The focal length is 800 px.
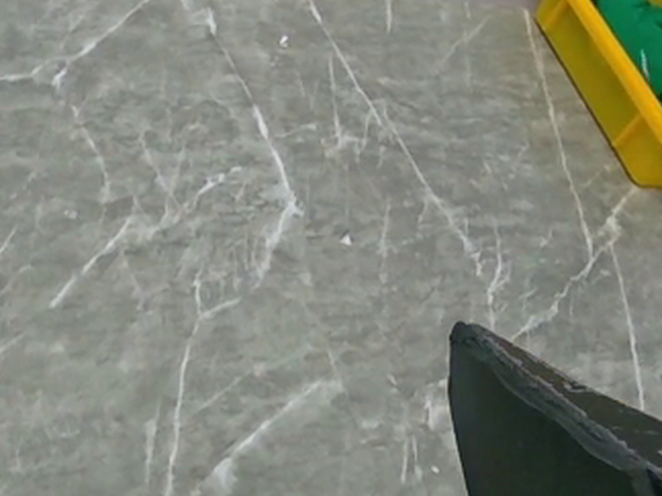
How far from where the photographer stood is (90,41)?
562 mm

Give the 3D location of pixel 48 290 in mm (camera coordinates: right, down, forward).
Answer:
(-157, 24, 430)

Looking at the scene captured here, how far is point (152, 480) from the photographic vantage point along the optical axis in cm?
38.9

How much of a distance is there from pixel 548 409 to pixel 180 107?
0.483m

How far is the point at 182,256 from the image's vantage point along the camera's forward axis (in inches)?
18.79

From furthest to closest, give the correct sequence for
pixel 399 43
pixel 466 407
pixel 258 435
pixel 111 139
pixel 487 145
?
pixel 399 43 → pixel 487 145 → pixel 111 139 → pixel 258 435 → pixel 466 407

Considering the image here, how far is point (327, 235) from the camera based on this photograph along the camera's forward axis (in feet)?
1.731

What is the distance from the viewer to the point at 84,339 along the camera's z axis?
0.420 metres

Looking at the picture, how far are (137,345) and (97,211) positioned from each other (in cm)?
9.5

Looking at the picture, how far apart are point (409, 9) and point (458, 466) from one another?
43.5cm

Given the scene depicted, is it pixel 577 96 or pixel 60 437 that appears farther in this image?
pixel 577 96

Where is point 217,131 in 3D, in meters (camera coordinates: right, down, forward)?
(-0.079, -0.081, 0.552)

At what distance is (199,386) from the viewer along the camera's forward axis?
0.429m

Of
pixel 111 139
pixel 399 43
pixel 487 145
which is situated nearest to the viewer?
pixel 111 139

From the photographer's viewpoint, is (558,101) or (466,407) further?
(558,101)

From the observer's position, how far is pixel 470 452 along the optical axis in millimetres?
137

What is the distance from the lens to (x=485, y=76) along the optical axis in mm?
706

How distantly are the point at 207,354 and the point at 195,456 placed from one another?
6.1 centimetres

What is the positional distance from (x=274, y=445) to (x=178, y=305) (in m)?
0.097

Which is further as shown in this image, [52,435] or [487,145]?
[487,145]

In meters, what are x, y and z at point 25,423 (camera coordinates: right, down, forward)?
(-0.151, 0.087, 0.382)

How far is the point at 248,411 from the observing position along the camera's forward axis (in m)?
0.430

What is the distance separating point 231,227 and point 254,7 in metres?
0.239
